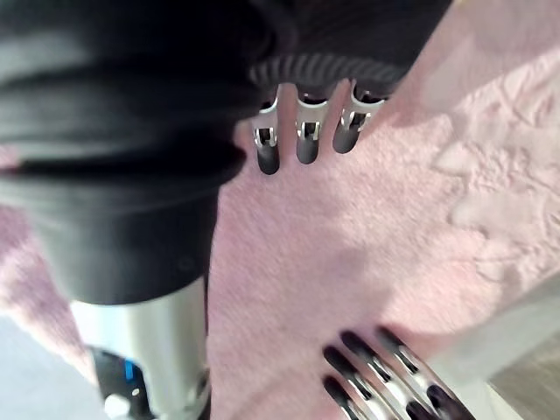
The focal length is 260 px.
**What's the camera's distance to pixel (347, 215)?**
19.0 centimetres

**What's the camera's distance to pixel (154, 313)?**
6.4 centimetres

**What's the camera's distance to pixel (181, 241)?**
6.1 centimetres

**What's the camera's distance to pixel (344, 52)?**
6.4 centimetres

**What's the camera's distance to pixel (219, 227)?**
17.4 centimetres

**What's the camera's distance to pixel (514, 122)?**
19.9 centimetres

